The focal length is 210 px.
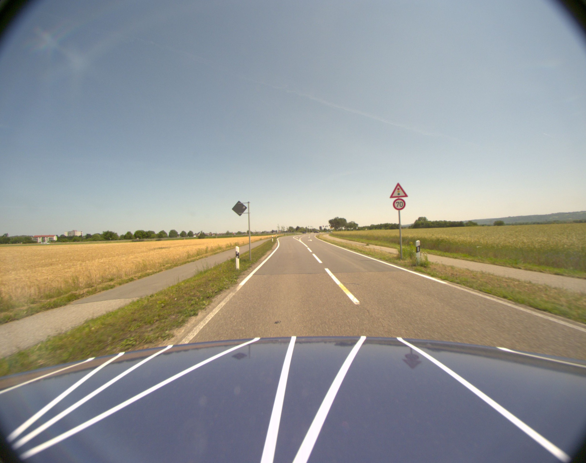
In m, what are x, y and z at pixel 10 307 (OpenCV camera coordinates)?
(-8.80, 2.29, 6.38)

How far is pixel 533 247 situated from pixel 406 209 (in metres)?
6.95

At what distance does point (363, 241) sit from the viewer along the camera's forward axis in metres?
29.3

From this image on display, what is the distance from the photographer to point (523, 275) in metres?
8.26

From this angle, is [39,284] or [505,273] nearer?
[39,284]

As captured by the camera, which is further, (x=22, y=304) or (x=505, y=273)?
(x=505, y=273)

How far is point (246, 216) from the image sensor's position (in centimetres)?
1086

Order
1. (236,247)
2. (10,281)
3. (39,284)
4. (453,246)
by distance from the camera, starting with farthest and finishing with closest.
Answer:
(236,247) > (453,246) > (10,281) > (39,284)

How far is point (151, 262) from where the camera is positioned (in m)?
13.6

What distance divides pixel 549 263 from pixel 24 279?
23.0m

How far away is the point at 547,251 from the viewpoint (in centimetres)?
972

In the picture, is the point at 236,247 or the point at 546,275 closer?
the point at 546,275

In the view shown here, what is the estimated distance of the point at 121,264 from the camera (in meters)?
12.6

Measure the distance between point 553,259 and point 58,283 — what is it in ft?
69.1

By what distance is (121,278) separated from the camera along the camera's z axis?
35.7 ft

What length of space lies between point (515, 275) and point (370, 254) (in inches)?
252

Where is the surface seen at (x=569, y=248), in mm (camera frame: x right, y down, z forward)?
(12044, 628, 9003)

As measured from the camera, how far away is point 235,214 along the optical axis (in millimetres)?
10818

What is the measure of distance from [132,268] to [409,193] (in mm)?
15408

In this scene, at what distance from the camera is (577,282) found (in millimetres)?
7217

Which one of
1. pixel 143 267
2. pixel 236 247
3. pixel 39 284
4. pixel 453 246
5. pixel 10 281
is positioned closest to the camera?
pixel 39 284

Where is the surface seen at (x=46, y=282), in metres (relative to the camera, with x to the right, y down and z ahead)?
(-9.68, 1.92, 8.05)

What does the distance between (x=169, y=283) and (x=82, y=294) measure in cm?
301
